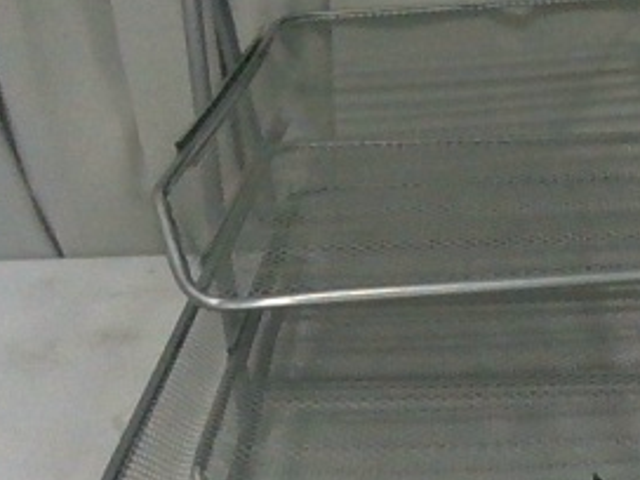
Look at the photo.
> How far is the surface at column 598, row 382 from me, looking through this camera? Tell me briefly.
Looks like 0.554 metres.
> Quick one: depth of the surface at column 542, row 330? Tell me briefly.
The depth is 0.612 metres.
> How far is the surface at column 158, row 410 from the surface at column 598, row 382? Tell me briefly.
Somewhere around 0.297 metres.
> Depth of the surface at column 502, row 278 from the viewer? Tell me briefly.
Its depth is about 0.351 metres.
> Depth to the surface at column 328, row 356, please. Tell me briefly.
I'd say 0.614 metres.
